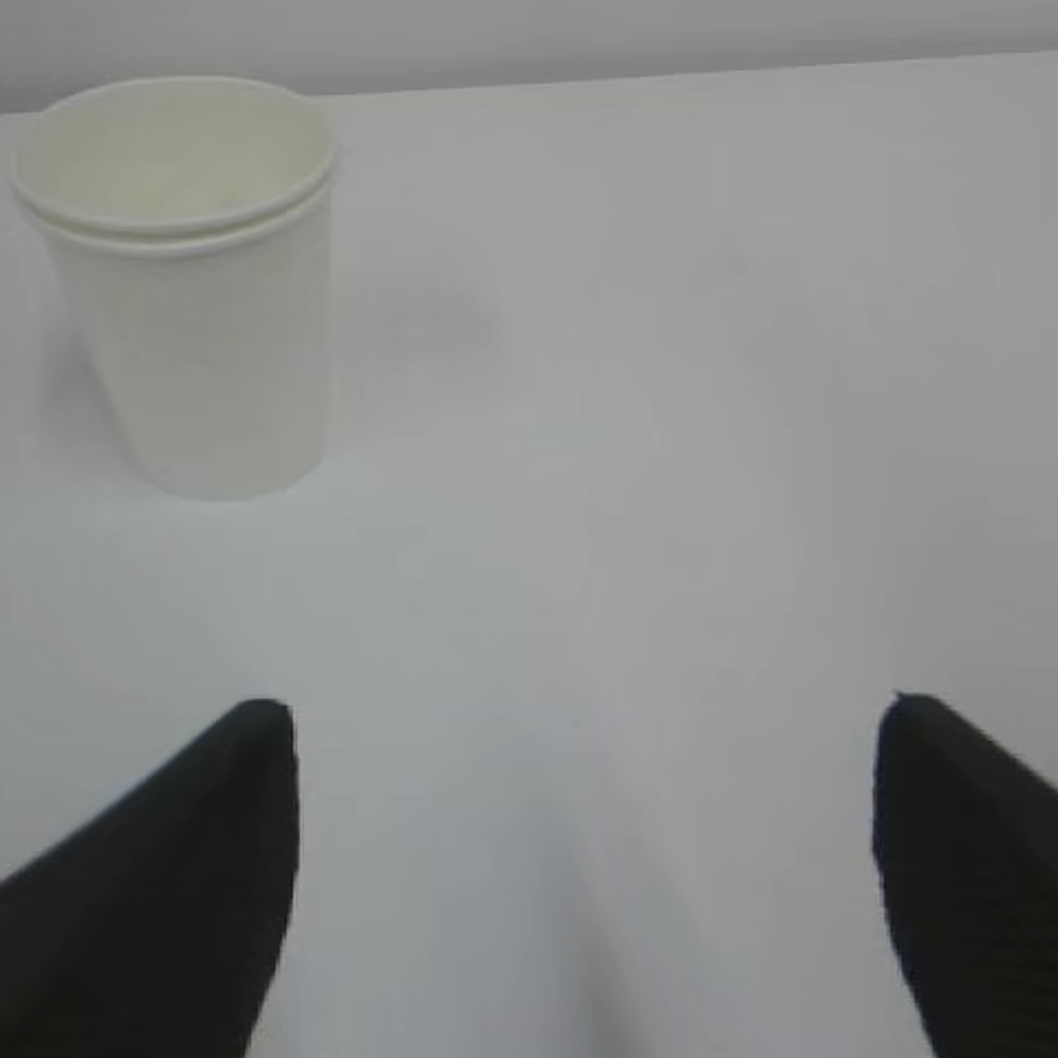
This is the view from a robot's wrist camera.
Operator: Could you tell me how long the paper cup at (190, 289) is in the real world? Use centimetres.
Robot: I'd put the paper cup at (190, 289) at 10.4 centimetres.
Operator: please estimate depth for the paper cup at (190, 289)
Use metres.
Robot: It's 0.235 metres away.
